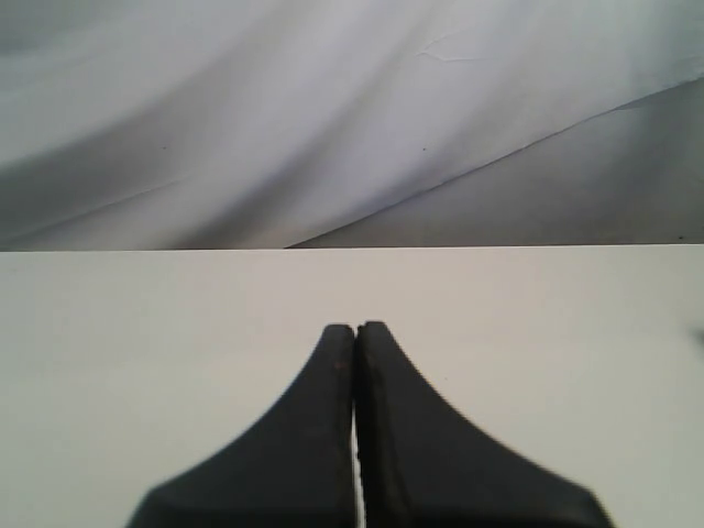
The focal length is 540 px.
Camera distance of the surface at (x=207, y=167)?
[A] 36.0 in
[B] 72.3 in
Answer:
[A] 36.0 in
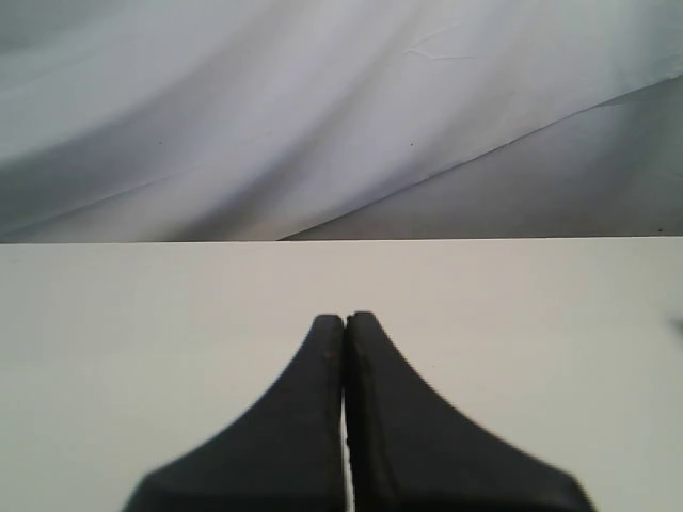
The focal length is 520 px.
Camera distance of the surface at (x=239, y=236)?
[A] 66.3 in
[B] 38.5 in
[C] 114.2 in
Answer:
[B] 38.5 in
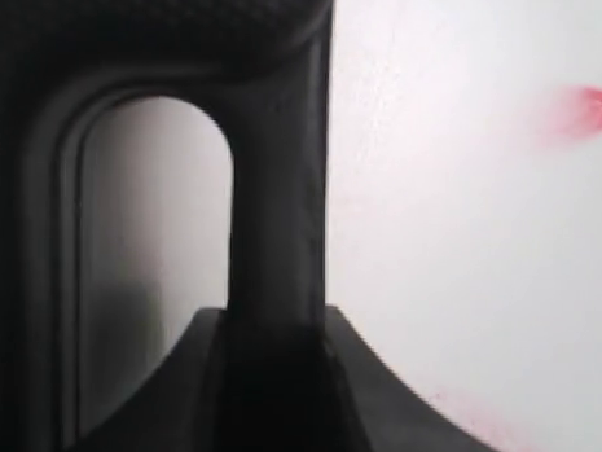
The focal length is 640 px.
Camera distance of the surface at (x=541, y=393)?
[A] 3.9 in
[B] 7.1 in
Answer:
[B] 7.1 in
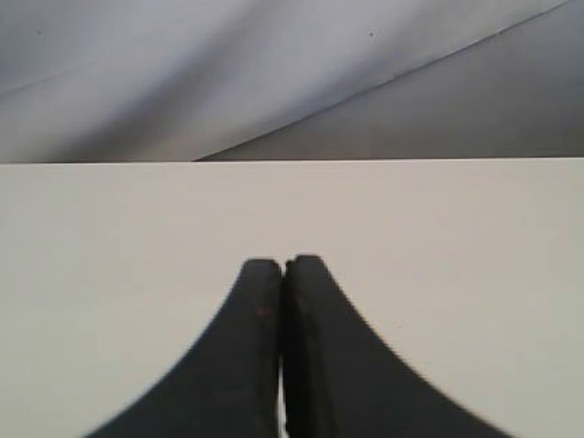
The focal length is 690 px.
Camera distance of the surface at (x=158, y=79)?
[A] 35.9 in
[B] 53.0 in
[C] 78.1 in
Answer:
[A] 35.9 in
